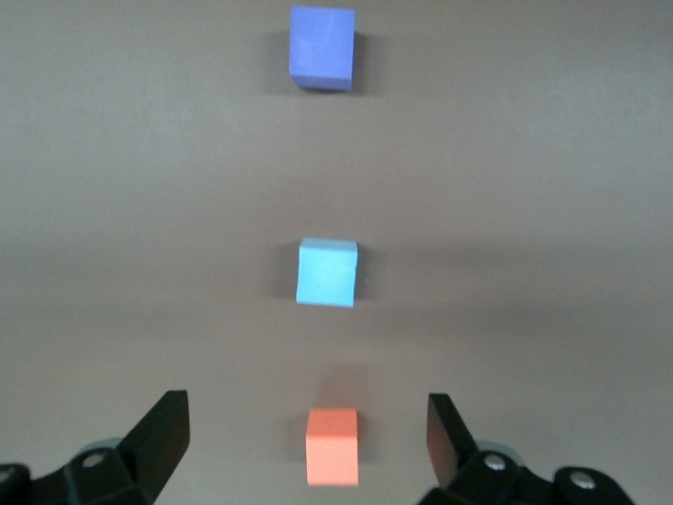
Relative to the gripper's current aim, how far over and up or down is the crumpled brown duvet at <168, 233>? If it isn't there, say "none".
none
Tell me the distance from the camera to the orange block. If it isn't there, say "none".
0.475 m or so.
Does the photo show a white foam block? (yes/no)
no
